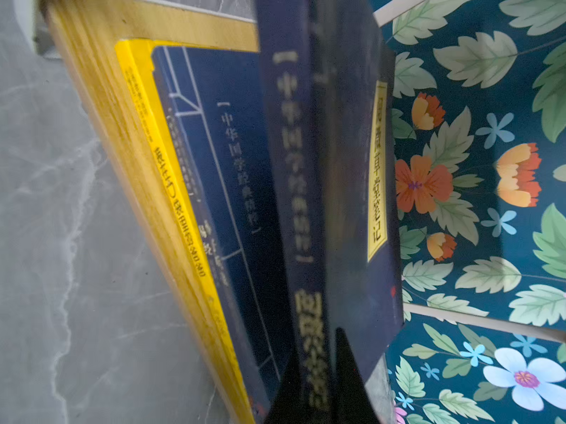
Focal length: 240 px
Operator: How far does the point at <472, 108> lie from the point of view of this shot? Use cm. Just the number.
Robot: 21.8
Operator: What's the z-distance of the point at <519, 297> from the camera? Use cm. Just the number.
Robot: 24.4
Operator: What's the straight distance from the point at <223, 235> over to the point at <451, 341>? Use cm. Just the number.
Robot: 38.5
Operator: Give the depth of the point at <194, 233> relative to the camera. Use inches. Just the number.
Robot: 4.5
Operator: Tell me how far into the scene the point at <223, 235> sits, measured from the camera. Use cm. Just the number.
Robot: 9.5
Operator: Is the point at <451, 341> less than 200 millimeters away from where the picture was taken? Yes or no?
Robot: No
